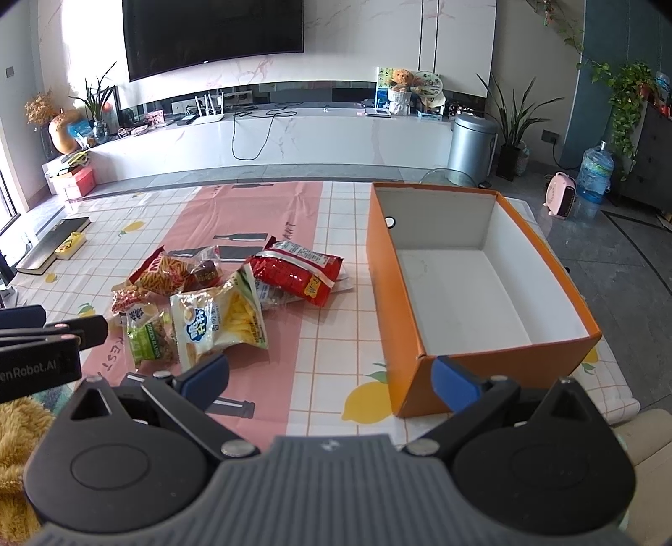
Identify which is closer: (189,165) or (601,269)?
(601,269)

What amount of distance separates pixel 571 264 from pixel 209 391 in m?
1.564

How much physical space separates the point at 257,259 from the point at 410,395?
260 millimetres

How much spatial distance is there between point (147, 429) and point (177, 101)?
232.6cm

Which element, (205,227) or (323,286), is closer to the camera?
(323,286)

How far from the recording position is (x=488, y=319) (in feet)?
1.306

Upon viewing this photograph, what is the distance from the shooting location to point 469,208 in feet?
1.516

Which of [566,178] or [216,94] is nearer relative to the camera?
[566,178]

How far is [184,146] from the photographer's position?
168.3 centimetres

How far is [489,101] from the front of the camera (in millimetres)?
1664

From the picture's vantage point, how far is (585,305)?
0.260m

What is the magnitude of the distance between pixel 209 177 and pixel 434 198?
161.6cm

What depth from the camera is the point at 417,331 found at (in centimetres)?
23.9

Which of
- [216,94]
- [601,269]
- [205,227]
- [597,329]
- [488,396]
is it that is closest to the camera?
[488,396]

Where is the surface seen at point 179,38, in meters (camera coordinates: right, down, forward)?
(-0.942, -1.500, 1.314)

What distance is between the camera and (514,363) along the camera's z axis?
0.786ft

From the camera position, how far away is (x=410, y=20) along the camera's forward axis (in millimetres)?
1352

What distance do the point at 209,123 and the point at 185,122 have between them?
0.221 metres

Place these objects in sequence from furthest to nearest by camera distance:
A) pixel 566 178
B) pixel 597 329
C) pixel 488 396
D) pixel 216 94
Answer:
pixel 216 94, pixel 566 178, pixel 597 329, pixel 488 396

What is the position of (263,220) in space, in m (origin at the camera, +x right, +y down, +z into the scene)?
(-0.129, -0.116, 0.574)

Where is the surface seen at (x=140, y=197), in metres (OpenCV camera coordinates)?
(-0.493, -0.220, 0.679)

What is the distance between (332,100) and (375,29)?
0.571 meters

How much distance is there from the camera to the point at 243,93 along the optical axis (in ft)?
5.624
